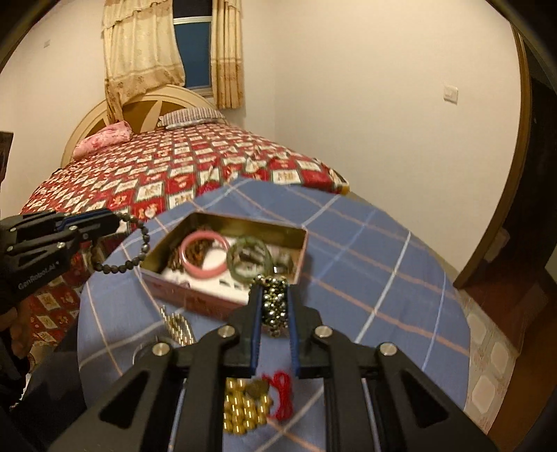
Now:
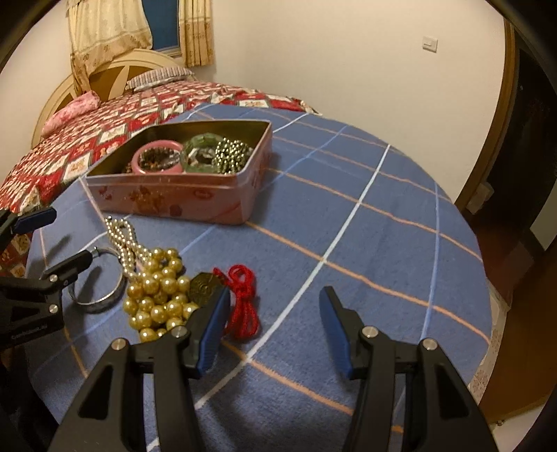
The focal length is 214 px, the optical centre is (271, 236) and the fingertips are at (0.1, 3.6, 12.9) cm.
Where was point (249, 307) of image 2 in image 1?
[287, 399]
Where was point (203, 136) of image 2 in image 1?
[245, 240]
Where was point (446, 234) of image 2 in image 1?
[441, 336]
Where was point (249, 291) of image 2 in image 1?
[287, 389]
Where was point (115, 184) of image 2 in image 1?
[171, 286]
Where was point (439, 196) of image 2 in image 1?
[445, 294]
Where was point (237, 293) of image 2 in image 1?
[279, 390]
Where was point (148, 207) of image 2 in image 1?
[203, 309]
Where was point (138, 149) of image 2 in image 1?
[184, 239]
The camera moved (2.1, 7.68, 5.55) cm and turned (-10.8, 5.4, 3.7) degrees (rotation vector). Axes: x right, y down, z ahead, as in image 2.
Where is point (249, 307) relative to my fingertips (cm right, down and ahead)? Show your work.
Match in image 1: (287, 399)
Lens distortion: too large to triangulate
Depth by eye ≈ 12.5 cm
Right of the camera ≈ -1.4 cm
Down from the camera ≈ 4.3 cm
From the fingertips = (right, down, depth) - fingertips = (-1.4, 4.3, 12.5) - (0.1, 3.6, 12.9) = (-1.5, 0.7, -0.4) cm
Between the fingers? yes
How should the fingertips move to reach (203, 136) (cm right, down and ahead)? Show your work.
Match in image 1: (245, 240)
Lens distortion: too large to triangulate
Depth by eye ≈ 23.8 cm
Right of the camera ≈ -8.7 cm
Down from the camera ≈ -12.7 cm
From the fingertips = (right, down, depth) - fingertips = (-8.7, -12.7, 23.8) - (0.1, 3.6, 12.9) = (-8.8, -16.3, 10.9) cm
Between the fingers? no
